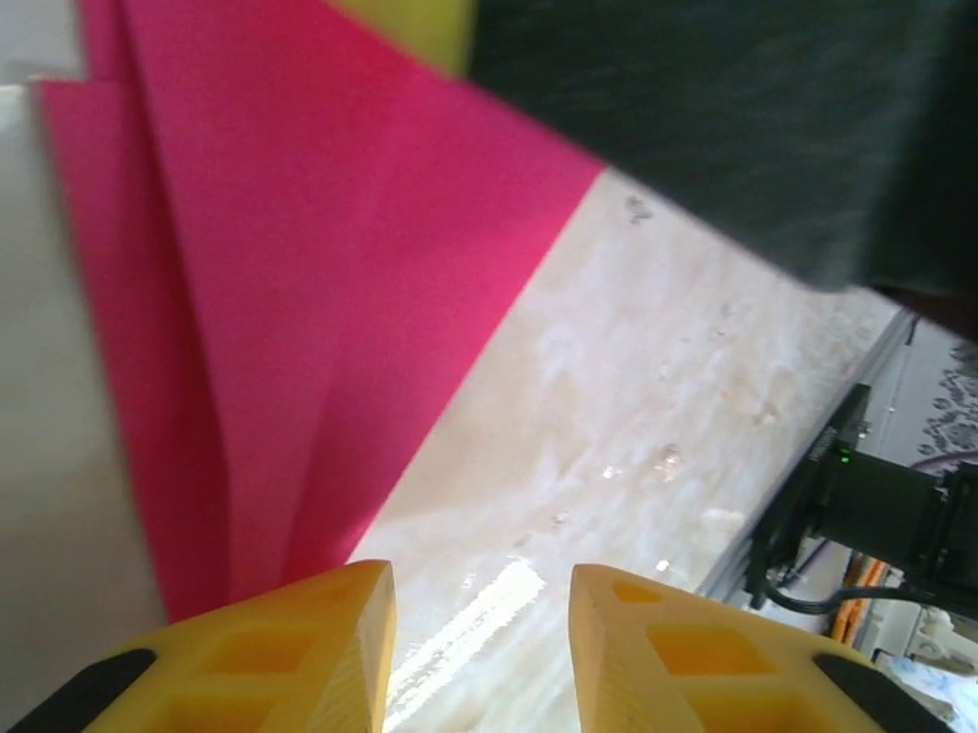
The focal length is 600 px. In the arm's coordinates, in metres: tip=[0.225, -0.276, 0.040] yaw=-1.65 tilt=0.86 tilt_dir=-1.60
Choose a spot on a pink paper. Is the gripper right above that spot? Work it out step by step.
Pink paper: pixel (103, 156)
Spot straight below the gripper: (378, 523)
Error right in the image ≈ -0.031 m
Error up in the image ≈ 0.065 m
Image right, in the arm's axes = (cos(yaw), sin(yaw)) = (cos(-1.65), sin(-1.65)) = (-0.079, -0.997)
Image up, in the arm's axes = (-sin(yaw), cos(yaw)) = (0.997, -0.079)
Move = error right × image right + error up × image up = -0.031 × (-0.079, -0.997) + 0.065 × (0.997, -0.079) = (0.067, 0.026) m
Goal = tip + move = (0.225, -0.276) + (0.067, 0.026) = (0.292, -0.250) m
Distance to move = √(0.067² + 0.026²) = 0.072 m
Lined up (within 0.02 m)? 0.072 ≥ 0.02, so no
